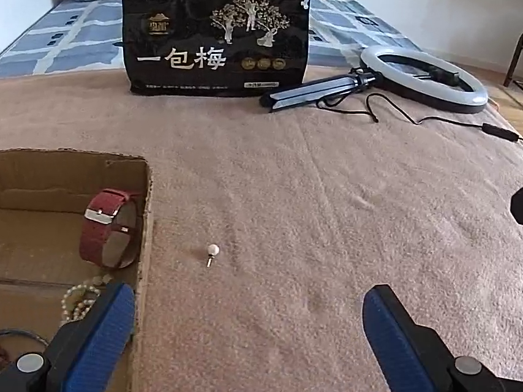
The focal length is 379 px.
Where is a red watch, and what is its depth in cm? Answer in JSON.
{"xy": [109, 226], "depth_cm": 23.2}
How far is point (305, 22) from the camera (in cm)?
44.9
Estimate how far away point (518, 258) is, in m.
0.307
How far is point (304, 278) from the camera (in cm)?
28.4
